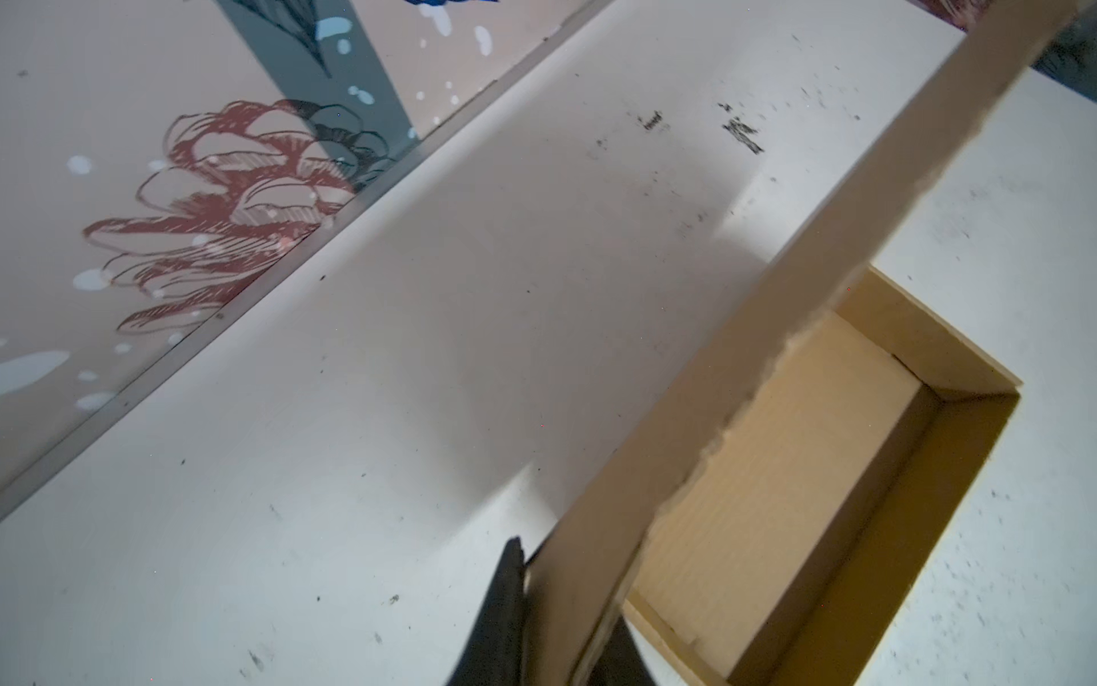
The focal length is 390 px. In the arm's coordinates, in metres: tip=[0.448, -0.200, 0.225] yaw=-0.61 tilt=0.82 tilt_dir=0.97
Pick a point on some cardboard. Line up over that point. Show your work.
Cardboard: at (584, 565)
Going straight down, the gripper lands at: (550, 509)
Error right in the picture: about 0.009 m
Error up in the picture: about 0.000 m
Picture right, in the arm's axes = (cos(yaw), sin(yaw)) = (cos(-0.61), sin(-0.61)) = (0.820, -0.573)
Picture up, in the arm's axes = (-sin(yaw), cos(yaw)) = (0.573, 0.820)
Move = error right * picture right + error up * picture up = 0.009 * (0.820, -0.573) + 0.000 * (0.573, 0.820) = (0.007, -0.005) m
Target = tip + move = (0.448, -0.200) + (0.007, -0.005) = (0.455, -0.205) m
Length of the move = sqrt(0.007^2 + (-0.005)^2) = 0.009 m
Lined up already (within 0.02 m)? 0.009 < 0.02, so yes
